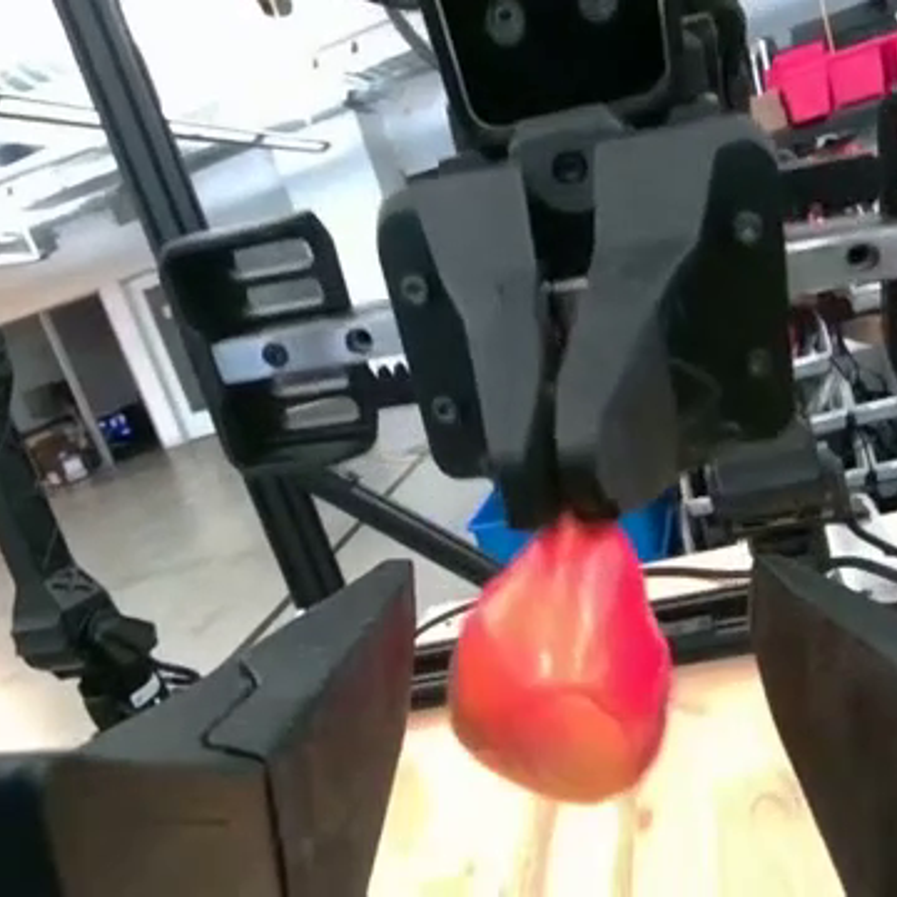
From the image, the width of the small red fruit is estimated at 0.02 m.
